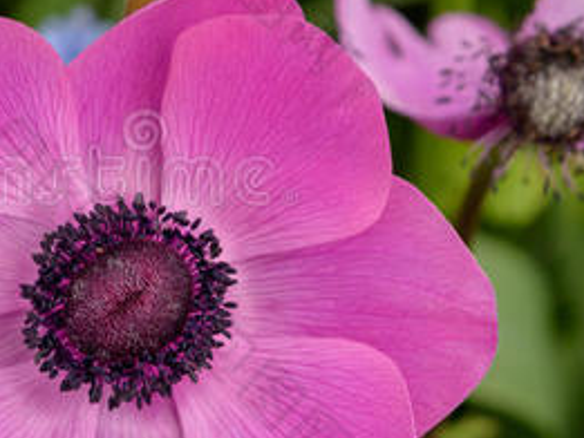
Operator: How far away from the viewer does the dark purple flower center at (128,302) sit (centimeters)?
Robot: about 25.2 cm
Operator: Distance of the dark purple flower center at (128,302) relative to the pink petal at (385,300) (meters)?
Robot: about 0.029 m
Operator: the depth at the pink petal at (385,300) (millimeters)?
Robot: about 244 mm
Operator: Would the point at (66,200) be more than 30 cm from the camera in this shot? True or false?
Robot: false
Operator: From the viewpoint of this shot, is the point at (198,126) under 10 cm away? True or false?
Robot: false
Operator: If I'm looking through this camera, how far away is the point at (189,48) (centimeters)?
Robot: about 23.7 cm
